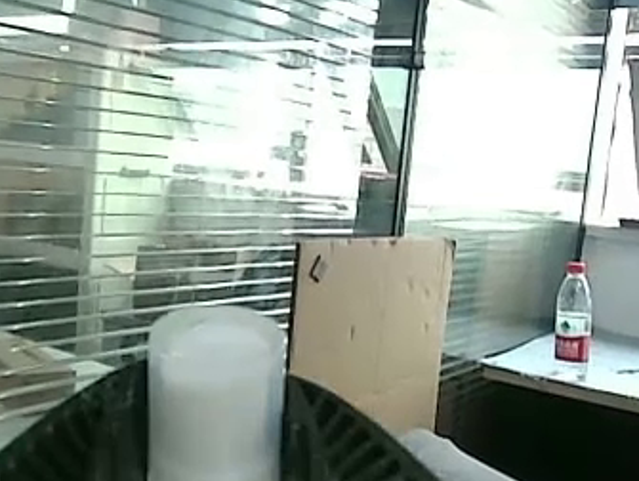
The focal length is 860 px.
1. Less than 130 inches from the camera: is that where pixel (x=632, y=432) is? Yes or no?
yes
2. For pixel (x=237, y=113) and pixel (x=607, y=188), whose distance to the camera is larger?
Pixel (x=607, y=188) is farther.
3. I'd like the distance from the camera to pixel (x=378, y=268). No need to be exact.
47 inches from the camera.
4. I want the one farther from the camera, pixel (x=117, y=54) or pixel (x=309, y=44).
The farther one is pixel (x=309, y=44).
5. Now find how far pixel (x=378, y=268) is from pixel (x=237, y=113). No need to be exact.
About 12 inches.
